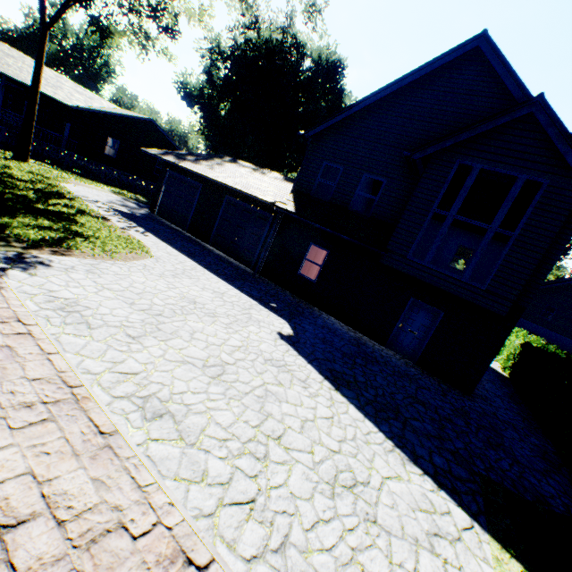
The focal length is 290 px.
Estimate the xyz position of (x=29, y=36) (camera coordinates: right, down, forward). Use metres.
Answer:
(-64.69, -63.11, 72.25)

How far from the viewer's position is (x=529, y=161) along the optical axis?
8414mm

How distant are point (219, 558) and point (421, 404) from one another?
21.9 feet

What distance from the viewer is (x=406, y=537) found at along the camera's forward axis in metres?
3.65

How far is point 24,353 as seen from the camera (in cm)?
389

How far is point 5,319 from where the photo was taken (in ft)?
14.3

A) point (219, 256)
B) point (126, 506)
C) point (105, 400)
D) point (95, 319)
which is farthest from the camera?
point (219, 256)

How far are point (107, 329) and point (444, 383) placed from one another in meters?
10.6

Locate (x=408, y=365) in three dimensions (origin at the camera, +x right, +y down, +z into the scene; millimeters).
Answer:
(4545, 2926, 10578)

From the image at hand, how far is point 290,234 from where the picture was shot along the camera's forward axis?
45.0 feet

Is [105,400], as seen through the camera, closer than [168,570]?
No

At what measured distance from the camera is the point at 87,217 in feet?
36.9

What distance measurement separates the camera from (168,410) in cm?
400

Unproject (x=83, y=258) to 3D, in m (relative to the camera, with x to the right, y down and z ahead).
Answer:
(-5.41, -0.73, 7.64)

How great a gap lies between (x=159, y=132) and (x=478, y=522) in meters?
34.9

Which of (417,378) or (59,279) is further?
(417,378)

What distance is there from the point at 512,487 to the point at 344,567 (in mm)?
4892

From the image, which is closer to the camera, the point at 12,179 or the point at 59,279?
the point at 59,279

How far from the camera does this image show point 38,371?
3717mm

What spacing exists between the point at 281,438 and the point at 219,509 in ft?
4.94

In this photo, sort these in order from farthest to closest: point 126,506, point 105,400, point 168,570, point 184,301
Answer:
point 184,301 > point 105,400 > point 126,506 > point 168,570

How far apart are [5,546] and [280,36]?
158ft

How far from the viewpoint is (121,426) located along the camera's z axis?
136 inches
